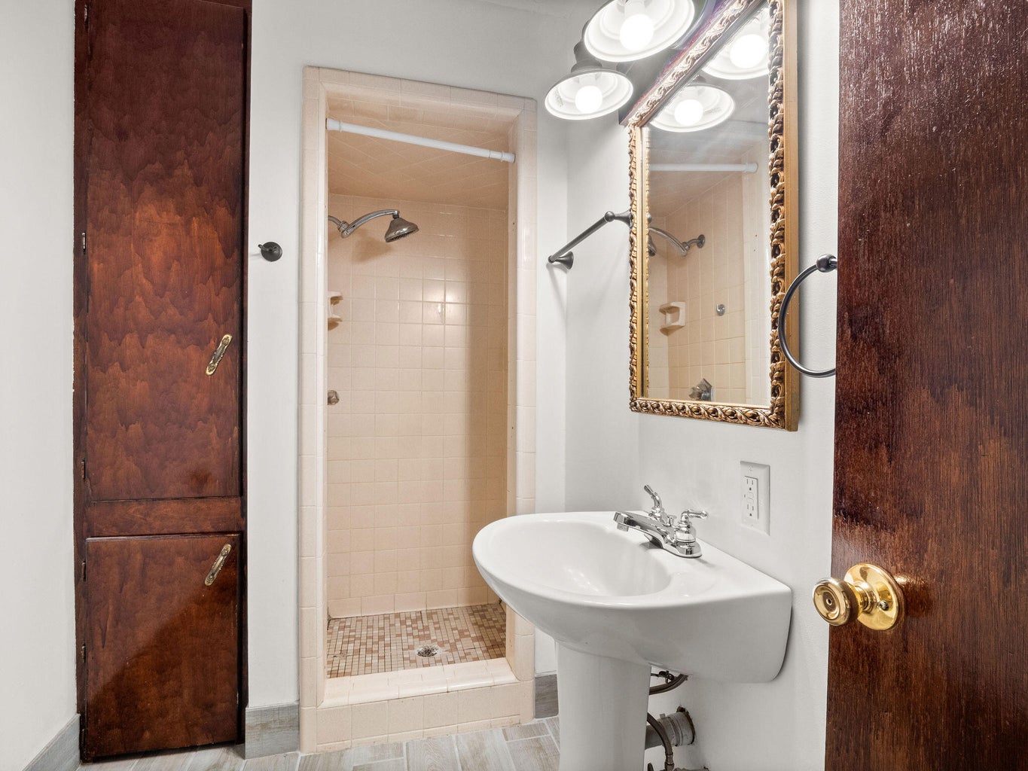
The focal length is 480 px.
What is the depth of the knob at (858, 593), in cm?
51.3
